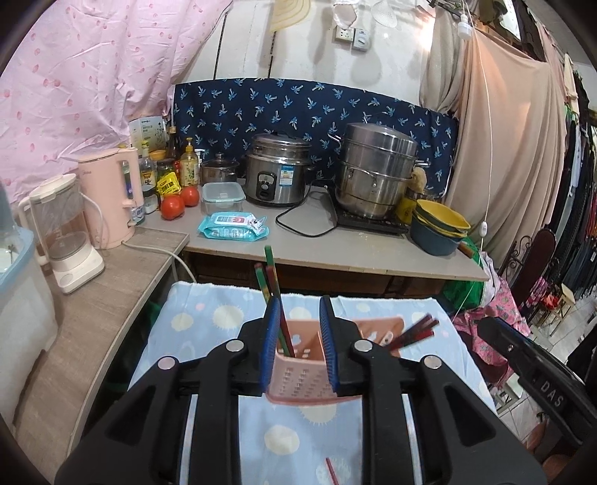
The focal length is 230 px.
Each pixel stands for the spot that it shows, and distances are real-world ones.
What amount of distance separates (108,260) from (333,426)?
0.594m

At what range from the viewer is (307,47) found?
2.760 ft

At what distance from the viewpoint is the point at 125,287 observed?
14.58 inches

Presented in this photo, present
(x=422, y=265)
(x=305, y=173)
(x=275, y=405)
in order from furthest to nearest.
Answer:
(x=305, y=173), (x=422, y=265), (x=275, y=405)

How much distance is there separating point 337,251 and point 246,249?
26.3 cm

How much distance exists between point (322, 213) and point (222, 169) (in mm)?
479

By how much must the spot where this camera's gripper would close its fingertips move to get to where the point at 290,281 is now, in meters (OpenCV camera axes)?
(-0.029, 0.095, 0.623)

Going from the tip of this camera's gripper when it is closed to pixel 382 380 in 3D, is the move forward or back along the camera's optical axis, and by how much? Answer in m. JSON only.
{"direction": "back", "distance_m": 0.072}

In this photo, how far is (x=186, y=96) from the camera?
86.7 cm

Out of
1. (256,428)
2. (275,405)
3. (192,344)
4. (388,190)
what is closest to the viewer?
(256,428)

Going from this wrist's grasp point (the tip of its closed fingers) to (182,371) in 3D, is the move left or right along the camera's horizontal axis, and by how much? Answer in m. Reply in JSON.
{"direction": "left", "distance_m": 0.042}

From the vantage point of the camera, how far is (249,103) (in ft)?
2.974

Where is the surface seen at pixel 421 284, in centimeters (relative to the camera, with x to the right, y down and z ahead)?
(48.6, 17.1, 81.2)

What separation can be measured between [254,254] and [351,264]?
265 millimetres

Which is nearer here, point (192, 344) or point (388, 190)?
point (192, 344)

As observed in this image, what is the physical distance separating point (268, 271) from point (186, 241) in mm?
437

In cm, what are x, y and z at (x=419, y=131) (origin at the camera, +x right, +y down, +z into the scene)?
(60.0, -55.2, 93.7)

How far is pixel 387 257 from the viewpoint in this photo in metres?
0.686

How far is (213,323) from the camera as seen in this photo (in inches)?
15.72

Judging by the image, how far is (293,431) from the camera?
9.84 inches

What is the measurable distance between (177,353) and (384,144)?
0.786 m

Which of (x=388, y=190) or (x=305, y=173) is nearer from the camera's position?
(x=388, y=190)

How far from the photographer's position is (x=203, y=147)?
1043 millimetres

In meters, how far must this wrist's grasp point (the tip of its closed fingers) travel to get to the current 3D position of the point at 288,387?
0.211

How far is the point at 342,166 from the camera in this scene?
2.567ft

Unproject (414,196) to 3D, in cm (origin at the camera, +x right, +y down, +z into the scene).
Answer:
(50.8, -20.0, 90.6)

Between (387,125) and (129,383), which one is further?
(387,125)
